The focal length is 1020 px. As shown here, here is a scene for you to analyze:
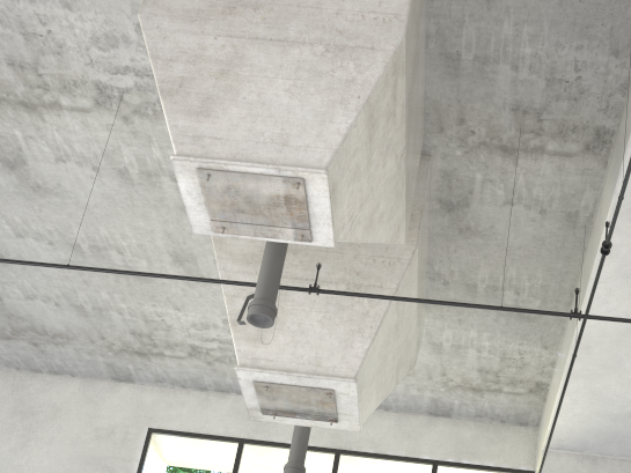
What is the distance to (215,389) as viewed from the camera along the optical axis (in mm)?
15845

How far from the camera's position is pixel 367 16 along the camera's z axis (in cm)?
777

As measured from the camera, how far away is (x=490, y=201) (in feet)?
36.9

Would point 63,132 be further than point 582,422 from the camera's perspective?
No

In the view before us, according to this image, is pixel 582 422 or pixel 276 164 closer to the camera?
pixel 276 164

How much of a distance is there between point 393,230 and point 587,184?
2.83 metres

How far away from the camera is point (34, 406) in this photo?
16.0 meters

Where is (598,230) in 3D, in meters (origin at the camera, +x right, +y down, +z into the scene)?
(2.93, -0.07, 10.60)

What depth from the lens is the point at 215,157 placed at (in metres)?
7.07

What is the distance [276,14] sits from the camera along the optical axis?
7843 mm

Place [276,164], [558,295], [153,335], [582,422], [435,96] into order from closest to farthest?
[276,164]
[435,96]
[558,295]
[582,422]
[153,335]

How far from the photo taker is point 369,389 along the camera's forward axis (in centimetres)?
999

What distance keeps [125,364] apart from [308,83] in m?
9.25

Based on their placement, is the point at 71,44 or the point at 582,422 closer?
the point at 71,44

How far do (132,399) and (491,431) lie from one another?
5604 millimetres

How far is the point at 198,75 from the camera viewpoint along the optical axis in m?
7.53

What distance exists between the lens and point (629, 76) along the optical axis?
9025mm

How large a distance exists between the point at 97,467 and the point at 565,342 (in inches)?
288

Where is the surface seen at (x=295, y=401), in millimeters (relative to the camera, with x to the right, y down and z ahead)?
(-198, 1568, 9716)

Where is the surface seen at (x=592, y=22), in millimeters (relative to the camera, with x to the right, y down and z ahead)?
(2390, -1813, 9170)

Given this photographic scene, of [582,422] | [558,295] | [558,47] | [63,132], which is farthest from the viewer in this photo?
[582,422]

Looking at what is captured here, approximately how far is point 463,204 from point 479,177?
47 centimetres

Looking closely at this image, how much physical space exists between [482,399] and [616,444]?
6.91 feet
